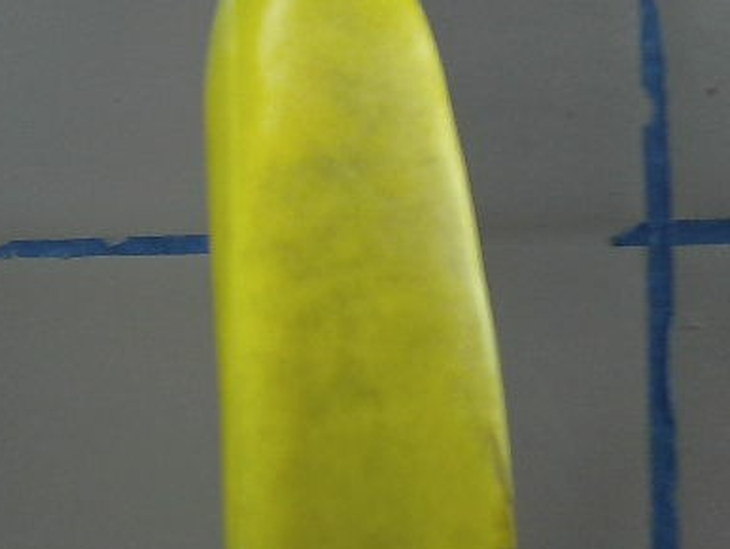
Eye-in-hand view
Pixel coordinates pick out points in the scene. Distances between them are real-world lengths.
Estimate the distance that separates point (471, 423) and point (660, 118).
29.2 centimeters
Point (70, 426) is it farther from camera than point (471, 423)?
yes
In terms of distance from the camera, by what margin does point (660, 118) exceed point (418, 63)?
24.8 centimeters
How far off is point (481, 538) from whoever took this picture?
11.2 centimeters
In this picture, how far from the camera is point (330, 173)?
11.5 centimeters
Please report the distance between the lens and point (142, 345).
44.0 centimeters
